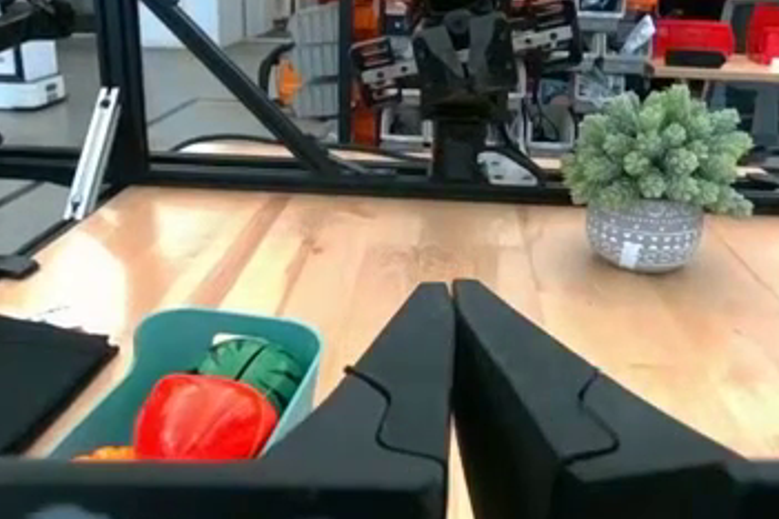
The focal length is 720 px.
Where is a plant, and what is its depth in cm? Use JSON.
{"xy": [662, 147], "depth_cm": 53.5}
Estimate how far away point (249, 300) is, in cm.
52.8
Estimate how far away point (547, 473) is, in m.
0.060
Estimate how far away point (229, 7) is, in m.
4.909
